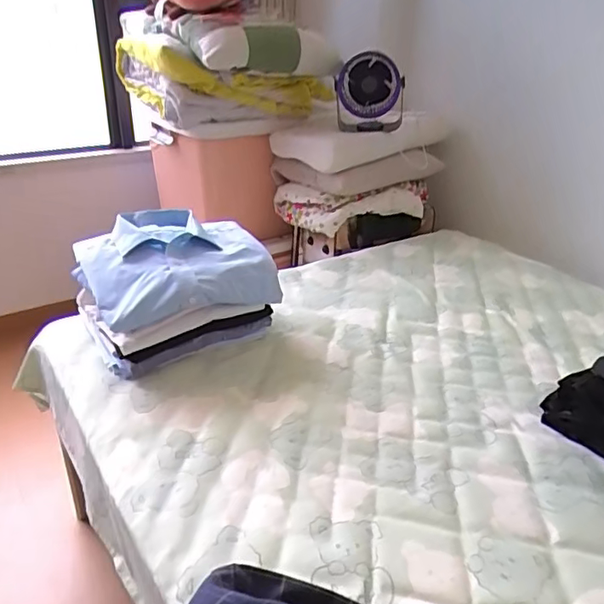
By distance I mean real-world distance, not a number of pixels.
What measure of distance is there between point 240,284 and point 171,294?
12.1cm

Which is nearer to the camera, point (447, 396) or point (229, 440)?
point (229, 440)

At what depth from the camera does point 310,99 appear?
73.35 inches

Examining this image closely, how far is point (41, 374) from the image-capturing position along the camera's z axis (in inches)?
40.09

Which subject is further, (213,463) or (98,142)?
(98,142)

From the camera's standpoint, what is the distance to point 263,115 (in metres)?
1.710

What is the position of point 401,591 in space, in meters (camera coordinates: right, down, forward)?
(0.108, 0.314, 0.593)

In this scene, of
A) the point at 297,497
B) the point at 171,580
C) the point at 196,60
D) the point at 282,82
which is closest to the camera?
the point at 171,580

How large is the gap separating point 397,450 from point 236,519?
0.865 feet

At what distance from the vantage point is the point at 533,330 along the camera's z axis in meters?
1.139

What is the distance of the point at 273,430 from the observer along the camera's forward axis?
81.2 centimetres

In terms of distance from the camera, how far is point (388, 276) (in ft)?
4.400

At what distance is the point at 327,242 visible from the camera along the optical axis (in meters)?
1.626

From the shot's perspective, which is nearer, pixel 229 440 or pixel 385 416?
pixel 229 440

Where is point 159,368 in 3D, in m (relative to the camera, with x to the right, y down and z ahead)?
(-0.242, 0.113, 0.928)

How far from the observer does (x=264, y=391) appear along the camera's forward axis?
91.2 cm

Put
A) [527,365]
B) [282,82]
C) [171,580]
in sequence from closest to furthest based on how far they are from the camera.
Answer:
[171,580]
[527,365]
[282,82]

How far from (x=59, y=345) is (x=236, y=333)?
12.75 inches

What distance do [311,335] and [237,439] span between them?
34.8 cm

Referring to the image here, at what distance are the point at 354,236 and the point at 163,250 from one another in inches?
29.84

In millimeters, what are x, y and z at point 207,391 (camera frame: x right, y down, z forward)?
(-155, 148, 900)

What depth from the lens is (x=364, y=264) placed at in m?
1.415

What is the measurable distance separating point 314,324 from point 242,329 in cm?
17.9
